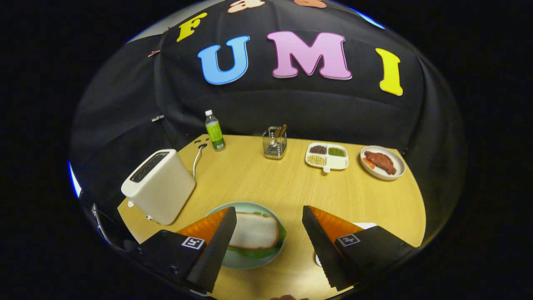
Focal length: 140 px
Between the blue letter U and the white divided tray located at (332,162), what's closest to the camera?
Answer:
white divided tray
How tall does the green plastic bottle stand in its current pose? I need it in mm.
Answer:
201
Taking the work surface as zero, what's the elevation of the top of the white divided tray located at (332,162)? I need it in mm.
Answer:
21
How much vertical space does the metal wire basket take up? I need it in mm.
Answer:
96
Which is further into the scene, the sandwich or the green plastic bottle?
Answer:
green plastic bottle
